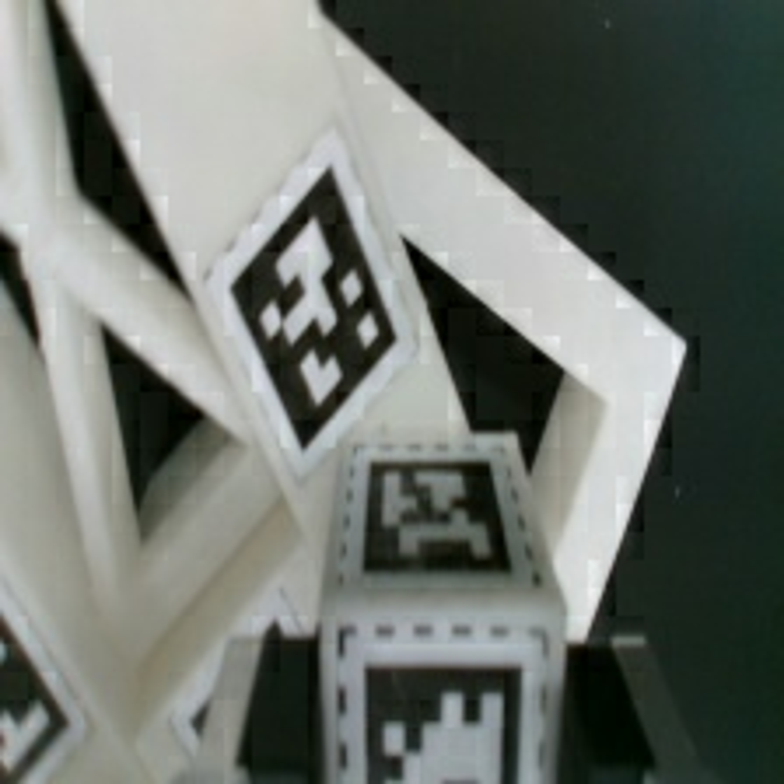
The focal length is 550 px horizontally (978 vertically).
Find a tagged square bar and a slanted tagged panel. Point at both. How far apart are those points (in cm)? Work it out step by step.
Tagged square bar: at (435, 589), depth ≈ 6.8 cm
Slanted tagged panel: at (323, 309), depth ≈ 9.8 cm
Offset in the image plane ≈ 2.8 cm
Depth offset = 9.8 - 6.8 = 3.0 cm
Straight-line distance = √(offset in the image plane² + depth offset²) = √(2.8² + 3.0²) = 4.1 cm
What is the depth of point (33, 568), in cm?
10.3
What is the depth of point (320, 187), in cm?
9.5
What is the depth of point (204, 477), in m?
0.117
